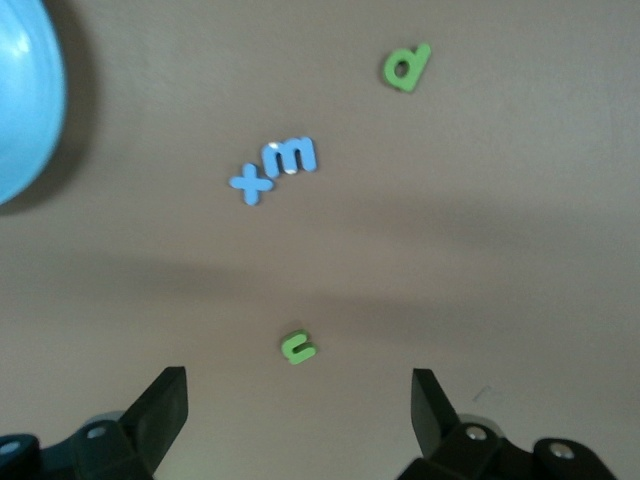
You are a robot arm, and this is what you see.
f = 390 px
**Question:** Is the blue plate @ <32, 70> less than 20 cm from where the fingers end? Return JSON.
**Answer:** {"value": false}

